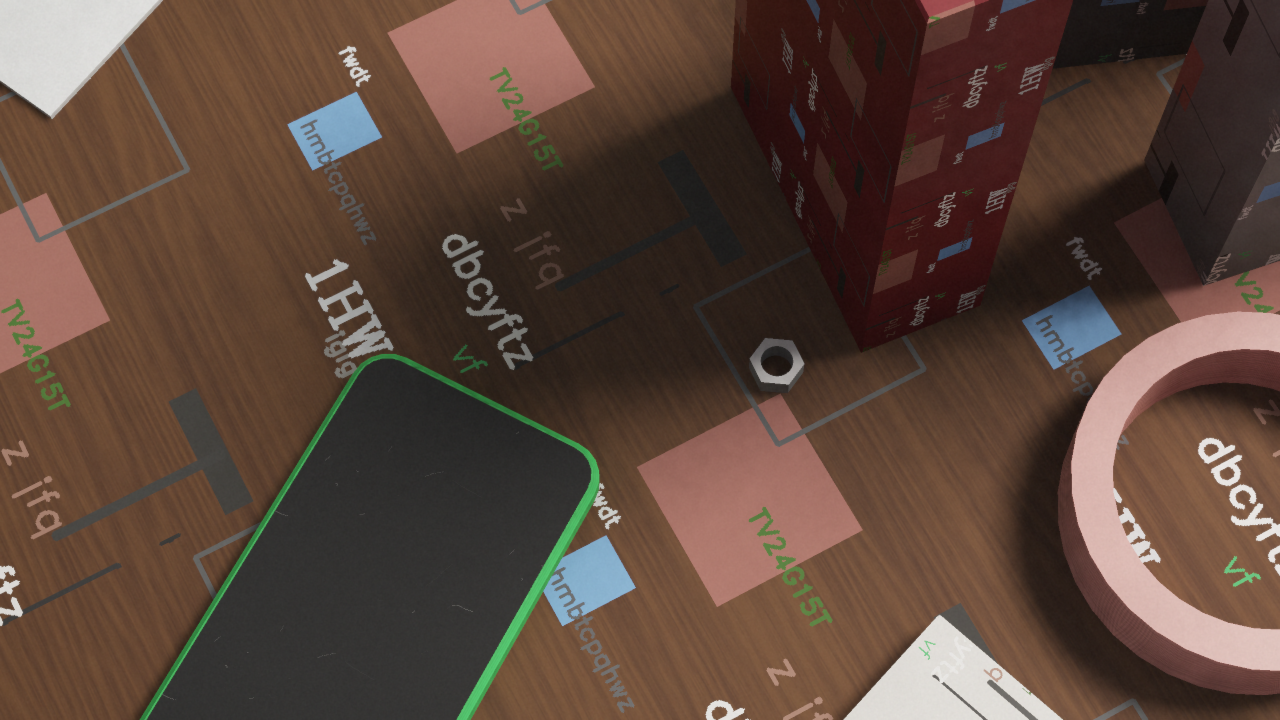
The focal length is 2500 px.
camera-to-nut at (776, 350) distance (millimetres) = 677
the nut at (776, 350) to the spot at (511, 430) dist (millimetres) = 75
the spot at (451, 423) depth (millimetres) = 665
the spot at (511, 430) range from camera (millimetres) = 664
depth at the spot at (715, 206) (millimetres) = 697
